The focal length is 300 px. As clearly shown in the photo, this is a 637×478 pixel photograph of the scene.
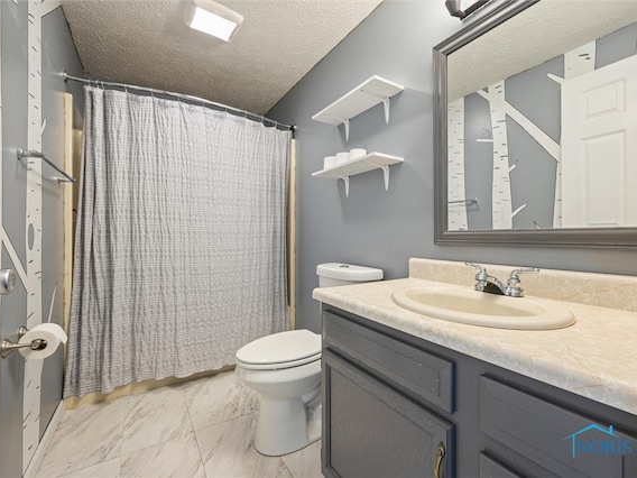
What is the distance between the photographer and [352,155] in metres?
1.59

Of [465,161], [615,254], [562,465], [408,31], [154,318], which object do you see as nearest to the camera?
[562,465]

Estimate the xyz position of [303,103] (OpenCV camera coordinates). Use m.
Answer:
(-0.11, -1.07, 2.39)

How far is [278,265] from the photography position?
95.6 inches

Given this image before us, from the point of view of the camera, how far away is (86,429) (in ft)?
5.42

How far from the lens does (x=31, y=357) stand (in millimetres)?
1106

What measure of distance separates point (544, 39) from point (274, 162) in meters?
1.82

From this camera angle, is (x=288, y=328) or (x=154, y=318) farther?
(x=288, y=328)

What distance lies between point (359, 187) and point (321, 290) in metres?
0.85

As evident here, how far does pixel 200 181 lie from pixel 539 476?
216cm

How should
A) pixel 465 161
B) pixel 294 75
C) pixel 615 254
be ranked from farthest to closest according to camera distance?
pixel 294 75, pixel 465 161, pixel 615 254

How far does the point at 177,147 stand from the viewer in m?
2.04

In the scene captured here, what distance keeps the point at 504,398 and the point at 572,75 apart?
97cm

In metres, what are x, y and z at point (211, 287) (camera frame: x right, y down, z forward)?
(-0.75, 0.34, 2.15)

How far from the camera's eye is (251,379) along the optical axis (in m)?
1.39

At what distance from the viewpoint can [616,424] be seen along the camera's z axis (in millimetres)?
431

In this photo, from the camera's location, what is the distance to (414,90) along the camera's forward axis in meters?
1.41

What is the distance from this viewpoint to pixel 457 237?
47.9 inches

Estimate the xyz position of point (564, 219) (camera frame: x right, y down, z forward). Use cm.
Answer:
(77, -6, 91)

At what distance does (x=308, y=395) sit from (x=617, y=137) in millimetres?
1597

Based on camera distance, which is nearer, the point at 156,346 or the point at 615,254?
the point at 615,254

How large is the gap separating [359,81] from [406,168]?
2.29 feet
